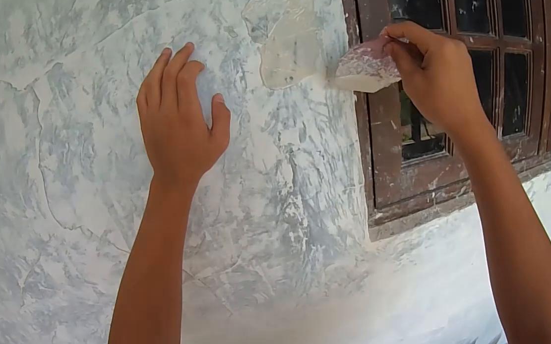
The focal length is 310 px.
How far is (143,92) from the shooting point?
303 millimetres

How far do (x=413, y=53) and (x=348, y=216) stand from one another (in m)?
0.264

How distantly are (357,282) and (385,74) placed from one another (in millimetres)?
355

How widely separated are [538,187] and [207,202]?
2.488ft

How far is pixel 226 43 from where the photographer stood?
329 mm

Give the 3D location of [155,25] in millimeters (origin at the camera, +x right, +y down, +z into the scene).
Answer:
(-140, -167, 298)

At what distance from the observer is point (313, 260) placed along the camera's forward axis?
459 millimetres

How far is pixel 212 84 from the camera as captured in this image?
34.1 centimetres

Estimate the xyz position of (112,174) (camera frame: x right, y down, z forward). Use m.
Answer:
(-0.205, -0.003, 0.345)

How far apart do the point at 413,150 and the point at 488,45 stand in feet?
0.862

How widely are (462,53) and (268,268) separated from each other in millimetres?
387

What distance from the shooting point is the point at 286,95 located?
1.204 feet

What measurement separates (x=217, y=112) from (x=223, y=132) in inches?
0.94

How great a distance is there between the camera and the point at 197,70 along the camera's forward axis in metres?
0.294

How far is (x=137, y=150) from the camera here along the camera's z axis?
0.344m

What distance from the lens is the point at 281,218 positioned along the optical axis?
422 mm

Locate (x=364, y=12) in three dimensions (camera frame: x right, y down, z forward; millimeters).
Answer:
(116, -232, 378)

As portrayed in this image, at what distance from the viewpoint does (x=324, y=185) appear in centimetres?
42.1
